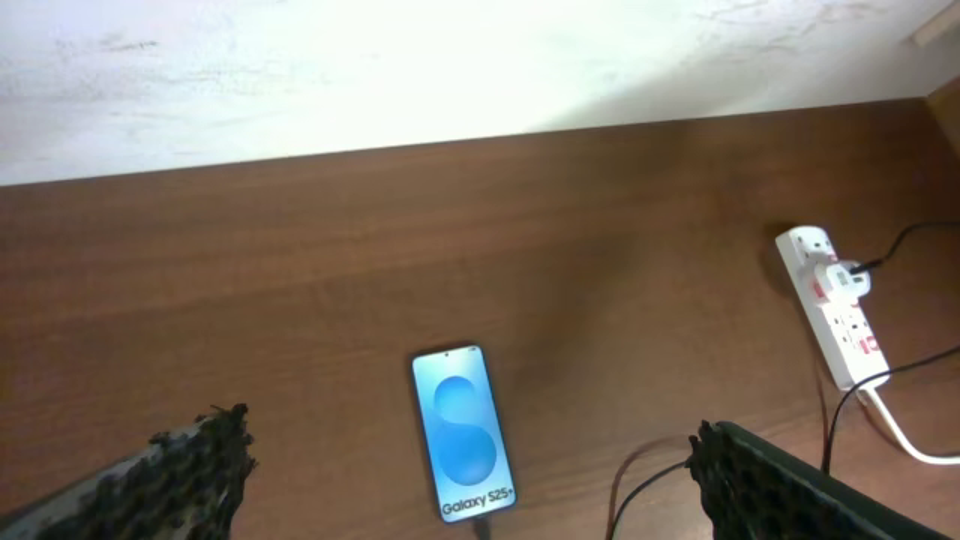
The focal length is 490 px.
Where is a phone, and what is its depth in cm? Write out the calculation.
Pixel: (452, 381)
Opposite edges: (426, 440), (498, 426)
Apparent span = sqrt((498 - 426)^2 + (440 - 426)^2) = 73 px
True span: about 7.2 cm
Distance = focal length * true span / apparent span = 490 * 7.2 / 73 = 48.3 cm
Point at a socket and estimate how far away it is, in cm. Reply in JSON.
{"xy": [837, 317], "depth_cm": 59.2}
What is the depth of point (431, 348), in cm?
50.6
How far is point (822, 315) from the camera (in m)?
0.592
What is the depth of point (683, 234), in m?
0.620
